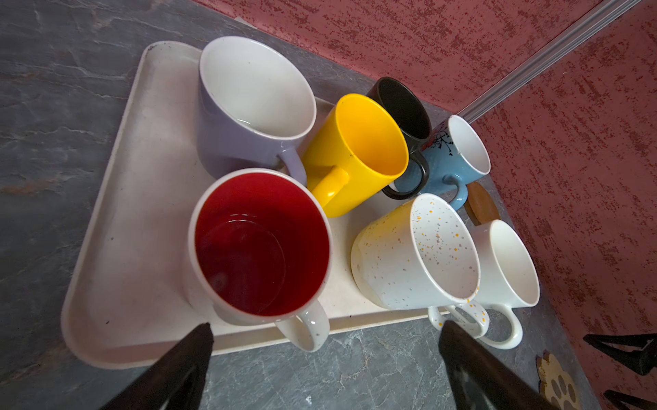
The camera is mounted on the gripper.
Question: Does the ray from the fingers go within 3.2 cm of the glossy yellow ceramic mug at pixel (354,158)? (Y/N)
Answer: N

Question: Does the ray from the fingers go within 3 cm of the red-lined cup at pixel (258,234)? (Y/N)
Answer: N

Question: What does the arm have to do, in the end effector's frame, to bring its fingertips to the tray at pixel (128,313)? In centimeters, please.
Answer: 13 cm to the left, 4 cm down, 4 cm forward

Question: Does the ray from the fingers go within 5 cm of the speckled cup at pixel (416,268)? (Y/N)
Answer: N

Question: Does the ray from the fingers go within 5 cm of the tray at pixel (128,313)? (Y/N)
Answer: N

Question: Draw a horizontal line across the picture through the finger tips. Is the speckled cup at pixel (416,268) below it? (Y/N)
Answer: N

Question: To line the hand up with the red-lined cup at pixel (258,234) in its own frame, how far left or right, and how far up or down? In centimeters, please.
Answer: 6 cm to the left, 3 cm down

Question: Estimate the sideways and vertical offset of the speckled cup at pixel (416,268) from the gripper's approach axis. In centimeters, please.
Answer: 7 cm to the right, 3 cm down

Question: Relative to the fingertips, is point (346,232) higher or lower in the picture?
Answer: Higher

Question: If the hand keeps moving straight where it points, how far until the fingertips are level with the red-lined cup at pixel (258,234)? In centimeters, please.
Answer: About 11 cm

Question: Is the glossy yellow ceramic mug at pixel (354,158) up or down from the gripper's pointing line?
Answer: Up

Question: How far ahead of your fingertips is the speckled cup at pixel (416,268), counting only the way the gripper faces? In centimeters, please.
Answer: About 7 cm

